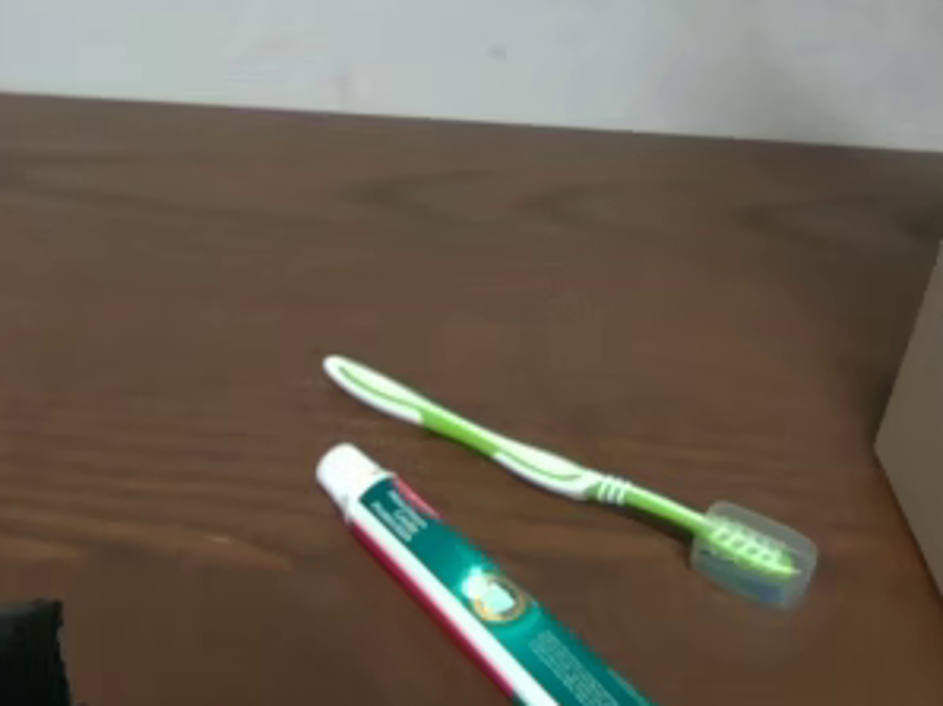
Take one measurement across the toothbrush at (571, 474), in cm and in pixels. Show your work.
True size ≈ 18.7 cm
Edge pixels: (323, 365), (797, 574)
Size in the image = √((797 - 323)² + (574 - 365)²) = 518 px
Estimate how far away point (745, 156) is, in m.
0.61
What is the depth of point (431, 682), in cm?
28.7
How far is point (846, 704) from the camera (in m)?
0.29
